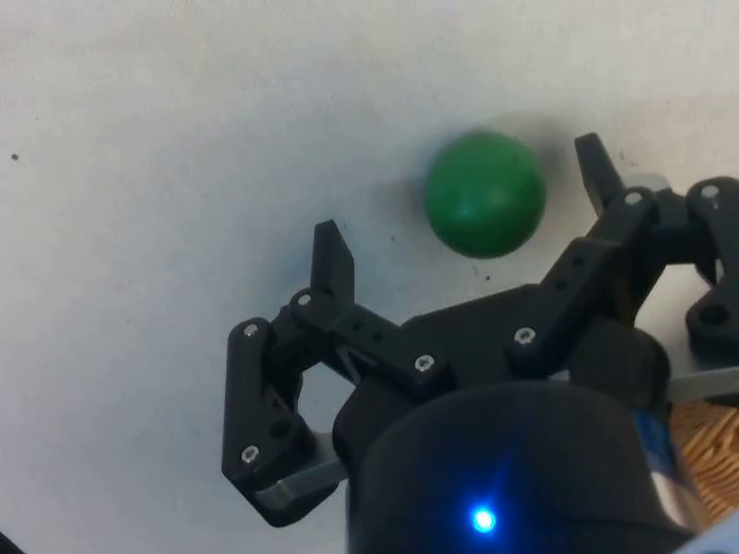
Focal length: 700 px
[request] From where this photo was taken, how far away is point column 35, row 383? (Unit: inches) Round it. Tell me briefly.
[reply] In camera coordinates, point column 35, row 383 has a depth of 14 inches.
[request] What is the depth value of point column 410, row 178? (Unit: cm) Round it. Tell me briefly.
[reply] Measured from the camera, point column 410, row 178 is 27 centimetres away.
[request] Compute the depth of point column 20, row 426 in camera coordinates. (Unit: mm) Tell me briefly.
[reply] From the lens, point column 20, row 426 is about 378 millimetres away.
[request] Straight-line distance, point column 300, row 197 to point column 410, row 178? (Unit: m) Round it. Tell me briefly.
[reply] The distance from point column 300, row 197 to point column 410, row 178 is 0.04 metres.
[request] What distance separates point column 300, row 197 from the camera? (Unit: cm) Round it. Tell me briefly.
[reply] Point column 300, row 197 lies at roughly 28 centimetres from the camera.
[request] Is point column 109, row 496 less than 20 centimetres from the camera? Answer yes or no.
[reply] No.
